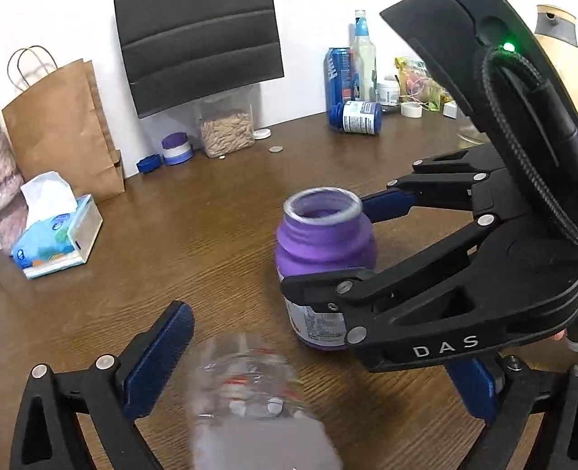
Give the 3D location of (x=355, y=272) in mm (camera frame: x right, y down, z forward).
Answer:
(28, 16, 116)

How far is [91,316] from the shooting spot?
0.760 feet

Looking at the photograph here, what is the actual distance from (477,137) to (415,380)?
1.180 ft

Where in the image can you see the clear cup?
(262, 424)

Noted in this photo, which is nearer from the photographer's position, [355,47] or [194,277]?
[194,277]

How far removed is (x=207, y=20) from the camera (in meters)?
0.32

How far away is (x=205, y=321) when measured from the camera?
224mm

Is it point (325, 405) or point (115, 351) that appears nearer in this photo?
point (325, 405)

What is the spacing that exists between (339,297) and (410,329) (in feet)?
0.13

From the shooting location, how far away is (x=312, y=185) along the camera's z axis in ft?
1.22

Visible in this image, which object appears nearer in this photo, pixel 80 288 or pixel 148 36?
pixel 80 288

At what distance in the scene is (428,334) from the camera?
66 mm

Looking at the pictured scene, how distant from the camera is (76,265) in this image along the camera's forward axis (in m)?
0.29

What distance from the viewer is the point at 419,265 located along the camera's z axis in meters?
0.09

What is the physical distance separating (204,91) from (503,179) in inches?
16.77

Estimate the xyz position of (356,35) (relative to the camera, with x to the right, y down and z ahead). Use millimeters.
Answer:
(159, -491, 542)

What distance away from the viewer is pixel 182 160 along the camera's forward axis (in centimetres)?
50.2

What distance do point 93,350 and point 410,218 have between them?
0.36m
